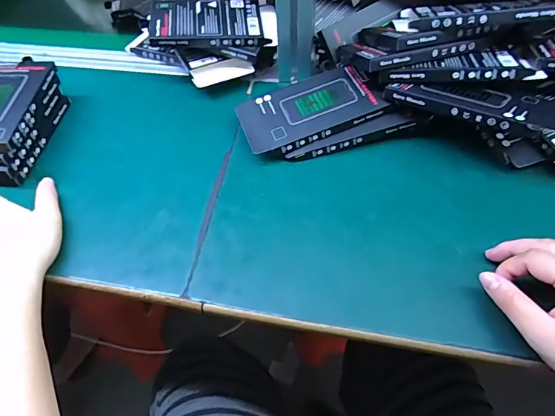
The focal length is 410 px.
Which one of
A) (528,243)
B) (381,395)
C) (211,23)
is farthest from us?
(381,395)

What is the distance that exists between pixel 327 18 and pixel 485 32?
0.581 feet

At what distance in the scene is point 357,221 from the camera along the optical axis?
40.3 centimetres

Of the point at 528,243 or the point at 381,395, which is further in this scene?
the point at 381,395

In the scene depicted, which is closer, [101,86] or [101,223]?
[101,223]

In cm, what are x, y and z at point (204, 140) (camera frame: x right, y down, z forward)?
(-8.4, -7.8, 46.4)

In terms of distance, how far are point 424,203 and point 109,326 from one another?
0.730 meters

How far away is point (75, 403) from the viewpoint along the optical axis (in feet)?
2.890

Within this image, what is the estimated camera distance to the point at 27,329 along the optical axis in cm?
31.6

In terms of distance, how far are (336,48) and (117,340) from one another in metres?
0.740

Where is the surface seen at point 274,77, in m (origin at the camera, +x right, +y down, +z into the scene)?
(-0.004, -0.167, 0.518)

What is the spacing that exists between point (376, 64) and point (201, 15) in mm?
222

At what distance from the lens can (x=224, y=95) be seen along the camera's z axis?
50.6 cm

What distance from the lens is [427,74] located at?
421 mm

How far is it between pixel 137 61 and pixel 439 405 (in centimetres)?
59.4

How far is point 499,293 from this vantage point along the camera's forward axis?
323 millimetres

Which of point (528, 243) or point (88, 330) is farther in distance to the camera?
point (88, 330)

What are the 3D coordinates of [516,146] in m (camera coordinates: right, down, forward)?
(0.239, -0.062, 0.421)

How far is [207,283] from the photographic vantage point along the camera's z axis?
0.371m

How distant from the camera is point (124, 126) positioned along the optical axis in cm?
48.7

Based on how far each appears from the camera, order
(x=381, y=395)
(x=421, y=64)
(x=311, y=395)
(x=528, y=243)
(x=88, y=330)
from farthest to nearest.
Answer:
(x=311, y=395) → (x=88, y=330) → (x=381, y=395) → (x=421, y=64) → (x=528, y=243)

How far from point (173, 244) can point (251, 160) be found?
12.2 centimetres

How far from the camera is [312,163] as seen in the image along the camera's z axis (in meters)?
0.440
